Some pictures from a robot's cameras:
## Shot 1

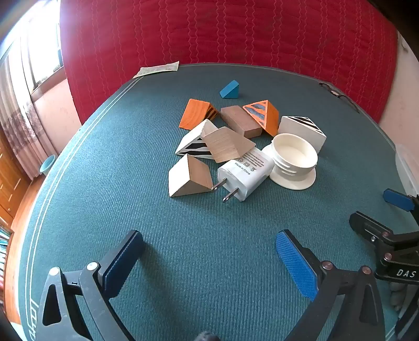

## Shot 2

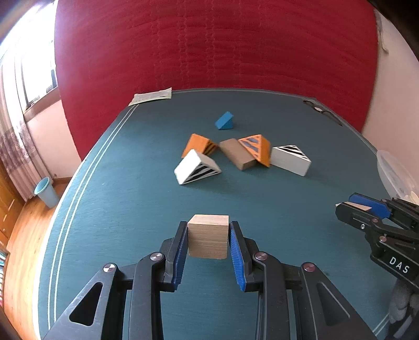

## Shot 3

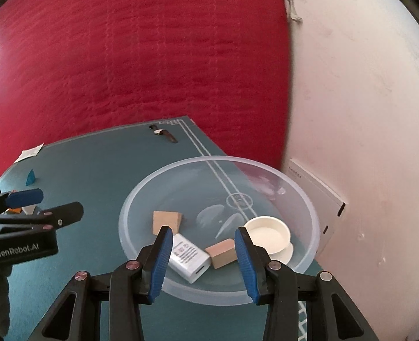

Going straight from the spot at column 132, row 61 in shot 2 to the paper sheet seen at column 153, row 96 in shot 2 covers 20.5 centimetres.
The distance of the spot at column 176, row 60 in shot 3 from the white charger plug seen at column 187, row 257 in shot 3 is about 66.4 centimetres.
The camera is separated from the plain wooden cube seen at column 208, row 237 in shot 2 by 11.4 centimetres.
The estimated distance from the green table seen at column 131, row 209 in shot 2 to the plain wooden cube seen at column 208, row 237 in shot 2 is 11.3 centimetres.
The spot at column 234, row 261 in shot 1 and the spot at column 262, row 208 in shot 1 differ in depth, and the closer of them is the spot at column 234, row 261 in shot 1.
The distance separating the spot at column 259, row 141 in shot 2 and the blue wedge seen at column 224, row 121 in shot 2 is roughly 11.1 centimetres.
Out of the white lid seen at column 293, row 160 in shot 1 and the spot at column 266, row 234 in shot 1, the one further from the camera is the white lid seen at column 293, row 160 in shot 1.
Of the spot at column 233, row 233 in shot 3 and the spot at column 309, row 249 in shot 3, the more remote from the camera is the spot at column 233, row 233 in shot 3.
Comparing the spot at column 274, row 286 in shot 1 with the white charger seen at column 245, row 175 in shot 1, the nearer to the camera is the spot at column 274, row 286 in shot 1.
